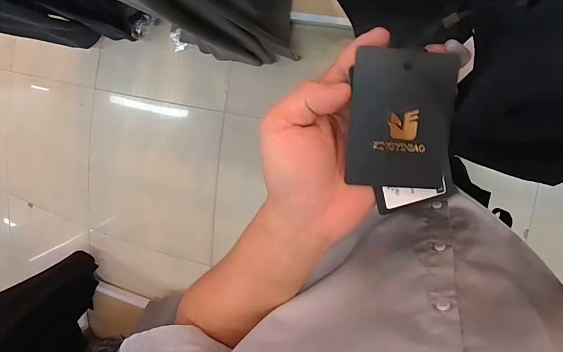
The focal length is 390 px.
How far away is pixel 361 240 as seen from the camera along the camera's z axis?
34.2 centimetres

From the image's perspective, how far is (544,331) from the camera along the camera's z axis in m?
0.22

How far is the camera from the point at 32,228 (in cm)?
236.9

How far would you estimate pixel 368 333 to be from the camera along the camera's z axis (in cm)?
25.5

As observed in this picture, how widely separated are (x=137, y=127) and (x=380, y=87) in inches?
55.18

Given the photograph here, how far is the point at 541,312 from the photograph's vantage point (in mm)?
238

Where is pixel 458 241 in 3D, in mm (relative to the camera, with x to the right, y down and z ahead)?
(158, 66, 323)

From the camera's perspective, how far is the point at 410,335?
0.796 ft

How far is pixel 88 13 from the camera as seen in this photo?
1.08m

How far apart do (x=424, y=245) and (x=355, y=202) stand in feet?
0.42

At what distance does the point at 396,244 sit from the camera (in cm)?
33.2

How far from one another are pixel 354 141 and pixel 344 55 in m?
0.05

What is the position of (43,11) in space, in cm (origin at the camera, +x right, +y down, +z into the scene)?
(-81.6, -47.1, 100.4)

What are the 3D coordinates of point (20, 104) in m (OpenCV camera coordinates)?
(-1.392, -0.276, 1.652)

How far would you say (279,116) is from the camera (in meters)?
0.22
